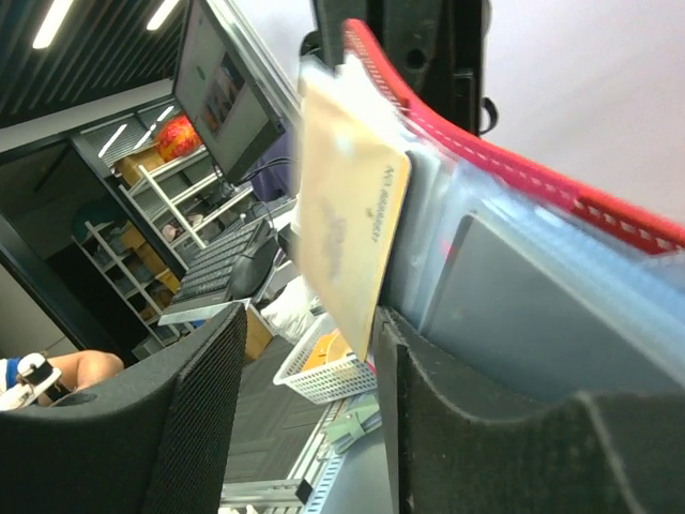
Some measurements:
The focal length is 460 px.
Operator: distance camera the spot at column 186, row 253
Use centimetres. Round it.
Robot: 451 centimeters.
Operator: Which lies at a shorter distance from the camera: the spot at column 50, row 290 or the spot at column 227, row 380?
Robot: The spot at column 227, row 380.
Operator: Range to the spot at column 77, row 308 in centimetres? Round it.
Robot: 385 centimeters.
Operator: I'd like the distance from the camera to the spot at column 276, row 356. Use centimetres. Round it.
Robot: 399 centimeters.
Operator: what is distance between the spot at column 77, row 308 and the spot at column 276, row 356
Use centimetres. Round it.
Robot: 175 centimeters.
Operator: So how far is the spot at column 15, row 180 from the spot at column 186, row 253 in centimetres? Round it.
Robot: 160 centimeters.
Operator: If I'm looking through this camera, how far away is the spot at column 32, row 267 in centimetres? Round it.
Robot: 371 centimeters.
